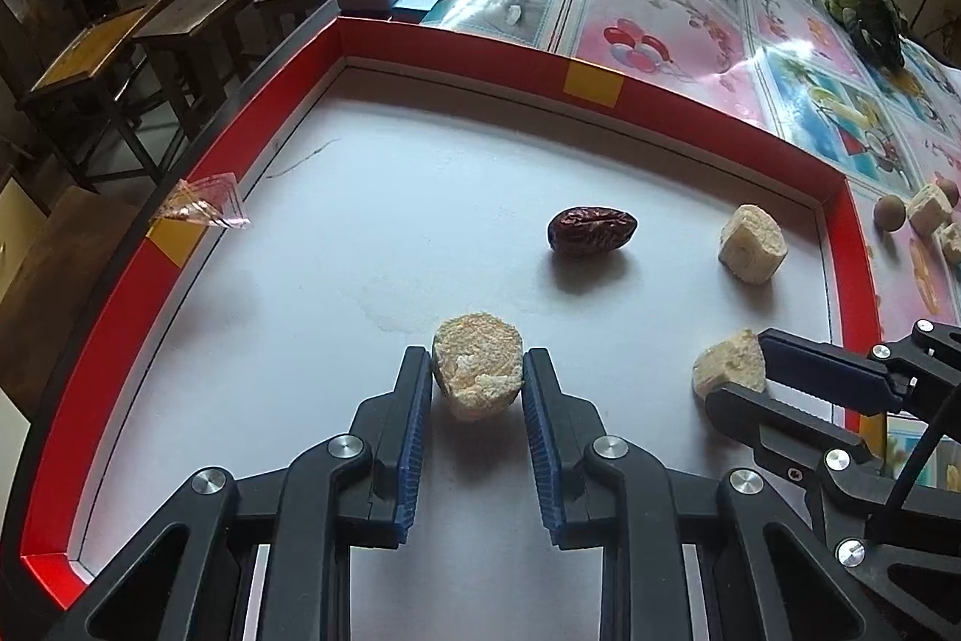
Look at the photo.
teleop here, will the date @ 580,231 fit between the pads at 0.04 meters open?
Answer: Yes
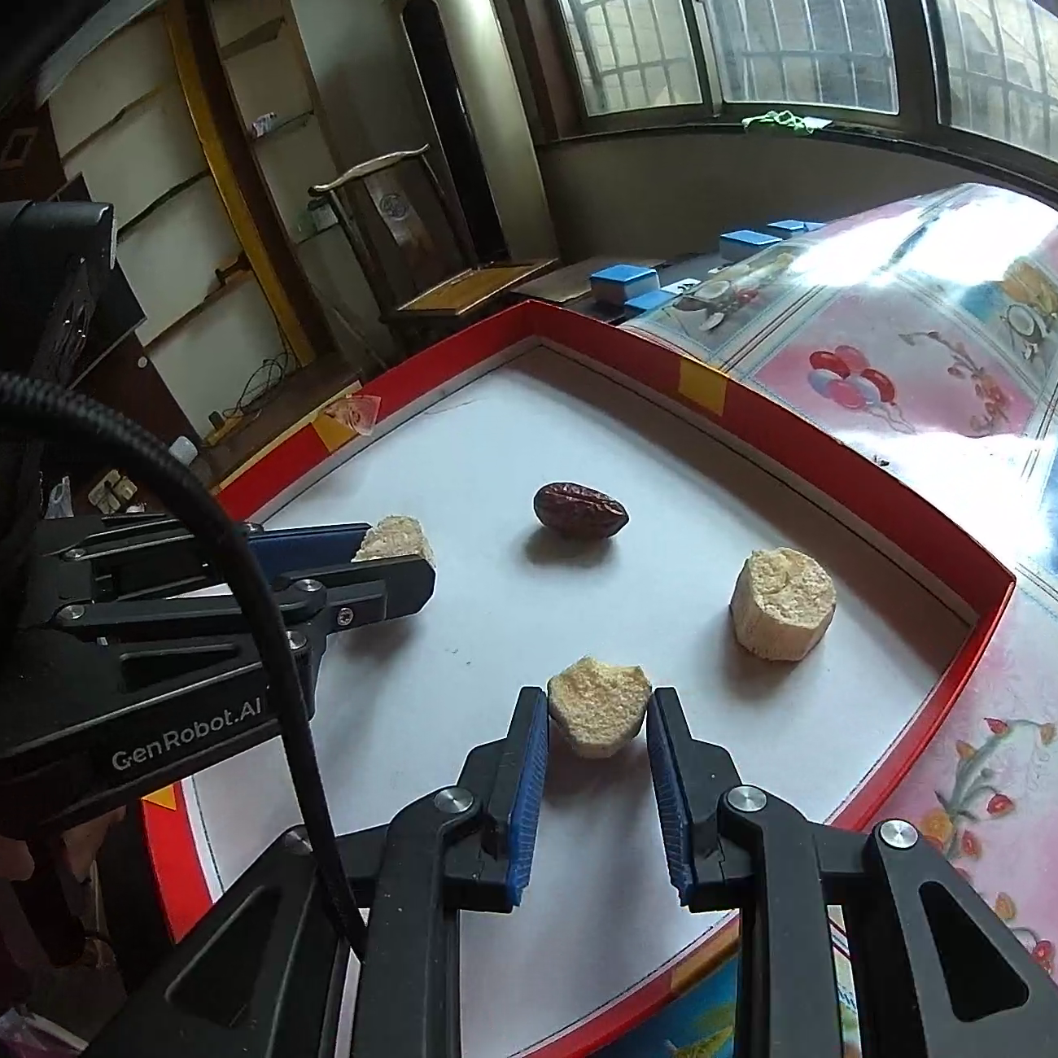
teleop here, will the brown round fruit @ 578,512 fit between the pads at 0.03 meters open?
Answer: Yes
